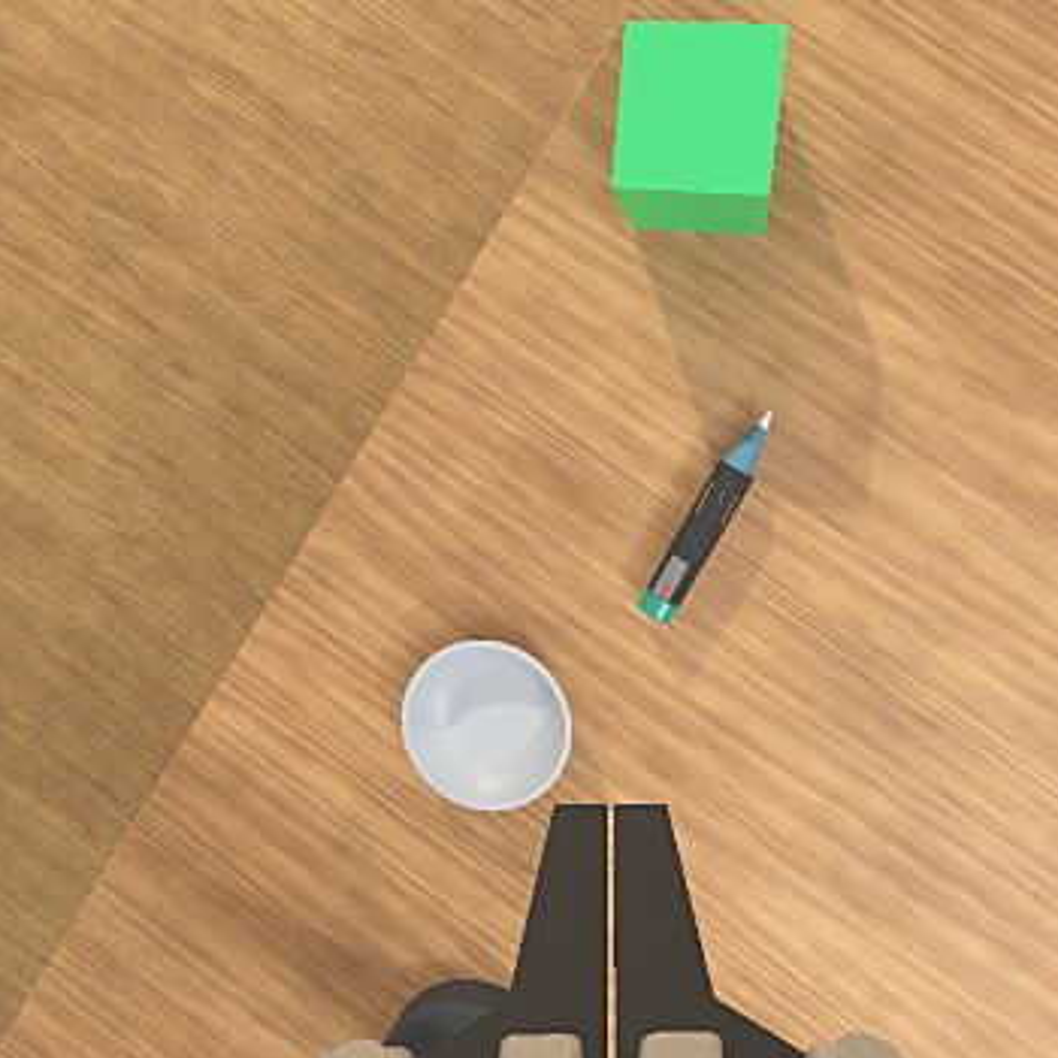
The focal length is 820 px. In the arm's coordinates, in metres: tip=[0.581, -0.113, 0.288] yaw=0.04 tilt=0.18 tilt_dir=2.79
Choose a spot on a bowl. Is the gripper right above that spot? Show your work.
Bowl: at (485, 723)
Going straight down, the gripper lands at: (702, 568)
Offset right in the picture ≈ -0.100 m
Offset up in the picture ≈ -0.075 m
Picture right, in the arm's axes = (cos(yaw), sin(yaw)) = (cos(0.04), sin(0.04)) = (0.999, 0.040)
Picture up, in the arm's axes = (-sin(yaw), cos(yaw)) = (-0.040, 0.999)
Move = offset right × picture right + offset up × picture up = -0.100 × (0.999, 0.040) + (-0.075) × (-0.040, 0.999) = (-0.097, -0.079) m
Goal = tip + move = (0.581, -0.113) + (-0.097, -0.079) = (0.484, -0.192) m
Distance to move = √((-0.097)² + (-0.079)²) = 0.125 m
Lined up (within 0.02 m)? 0.125 ≥ 0.02, so no
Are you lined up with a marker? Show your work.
Marker: at (702, 527)
Going straight down, the gripper lands at: (702, 568)
Offset right in the picture ≈ 0.002 m
Offset up in the picture ≈ 0.020 m
Picture right, in the arm's axes = (cos(yaw), sin(yaw)) = (cos(0.04), sin(0.04)) = (0.999, 0.040)
Picture up, in the arm's axes = (-sin(yaw), cos(yaw)) = (-0.040, 0.999)
Move = offset right × picture right + offset up × picture up = 0.002 × (0.999, 0.040) + 0.020 × (-0.040, 0.999) = (0.001, 0.020) m
Goal = tip + move = (0.581, -0.113) + (0.001, 0.020) = (0.582, -0.093) m
Distance to move = √(0.001² + 0.020²) = 0.02002 m
Lined up (within 0.02 m)? 0.02002 ≥ 0.02, so no
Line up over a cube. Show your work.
Cube: at (699, 125)
Going straight down, the gripper lands at: (702, 568)
Offset right in the picture ≈ 0.002 m
Offset up in the picture ≈ 0.166 m
Picture right, in the arm's axes = (cos(yaw), sin(yaw)) = (cos(0.04), sin(0.04)) = (0.999, 0.040)
Picture up, in the arm's axes = (-sin(yaw), cos(yaw)) = (-0.040, 0.999)
Move = offset right × picture right + offset up × picture up = 0.002 × (0.999, 0.040) + 0.166 × (-0.040, 0.999) = (-0.005, 0.166) m
Goal = tip + move = (0.581, -0.113) + (-0.005, 0.166) = (0.576, 0.053) m
Distance to move = √((-0.005)² + 0.166²) = 0.166 m
Already lined up (within 0.02 m)? 0.166 ≥ 0.02, so no
